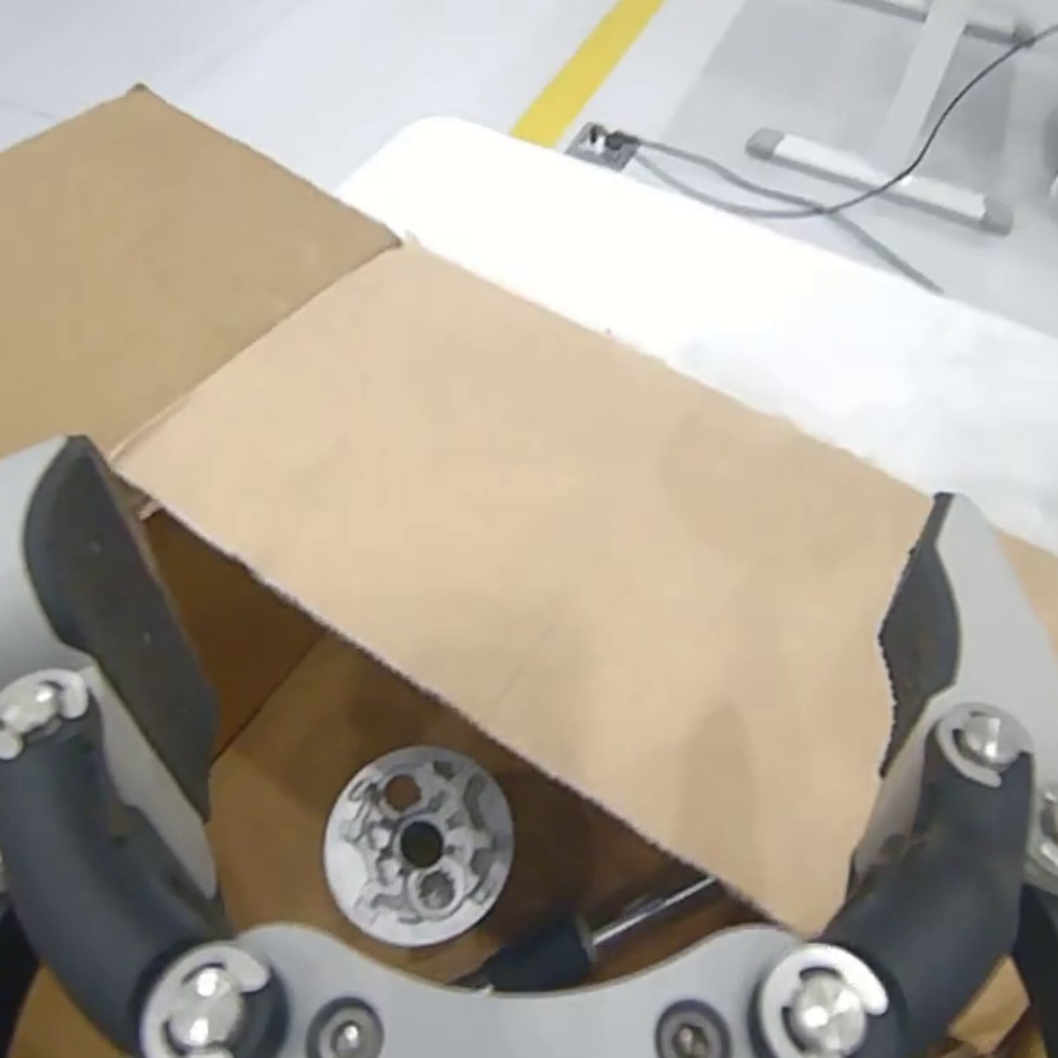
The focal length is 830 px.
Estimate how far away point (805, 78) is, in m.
1.771
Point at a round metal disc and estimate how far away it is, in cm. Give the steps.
Location: (418, 842)
Edge pixels: (325, 846), (512, 846)
Size in pixels = 512 - 325 = 187 px
True size ≈ 6.8 cm
Distance = focal length * true size / size in pixels = 830 * 6.8 / 187 = 30.2 cm
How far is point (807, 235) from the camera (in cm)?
146.3
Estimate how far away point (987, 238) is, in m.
1.470
